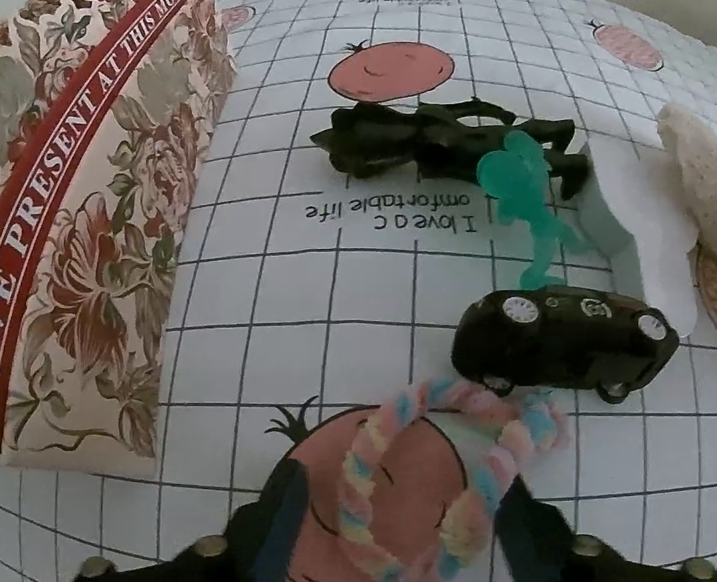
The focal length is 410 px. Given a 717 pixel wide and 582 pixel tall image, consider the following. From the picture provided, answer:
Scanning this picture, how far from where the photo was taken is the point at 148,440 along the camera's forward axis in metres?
0.125

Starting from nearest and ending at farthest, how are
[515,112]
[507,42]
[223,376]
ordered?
[223,376] < [515,112] < [507,42]

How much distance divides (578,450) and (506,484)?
48 mm

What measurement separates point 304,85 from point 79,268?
6.29 inches

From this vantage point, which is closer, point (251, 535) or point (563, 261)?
point (251, 535)

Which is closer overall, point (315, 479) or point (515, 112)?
point (315, 479)

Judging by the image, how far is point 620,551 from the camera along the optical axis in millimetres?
97

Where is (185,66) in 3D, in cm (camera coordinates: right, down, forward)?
(-7.9, -10.6, 15.5)

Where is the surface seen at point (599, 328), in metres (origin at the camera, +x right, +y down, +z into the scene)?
(0.068, 0.008, 0.102)

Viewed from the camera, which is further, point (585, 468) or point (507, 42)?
point (507, 42)

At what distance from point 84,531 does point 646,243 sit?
9.73 inches

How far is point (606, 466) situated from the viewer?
11.2 centimetres

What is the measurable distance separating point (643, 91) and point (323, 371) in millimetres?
265

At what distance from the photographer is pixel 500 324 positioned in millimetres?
104

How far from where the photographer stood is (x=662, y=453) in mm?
110

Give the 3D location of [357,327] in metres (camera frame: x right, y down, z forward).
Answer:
(0.000, 0.013, 0.142)

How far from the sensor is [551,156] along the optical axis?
0.465 feet

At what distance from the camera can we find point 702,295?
0.135 metres

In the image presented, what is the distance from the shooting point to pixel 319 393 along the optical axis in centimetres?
13.3

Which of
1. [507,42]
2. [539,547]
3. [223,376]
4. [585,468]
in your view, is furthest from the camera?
[507,42]

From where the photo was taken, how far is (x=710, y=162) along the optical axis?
0.111 m

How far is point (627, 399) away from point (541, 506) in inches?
2.80

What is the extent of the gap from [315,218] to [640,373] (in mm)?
133
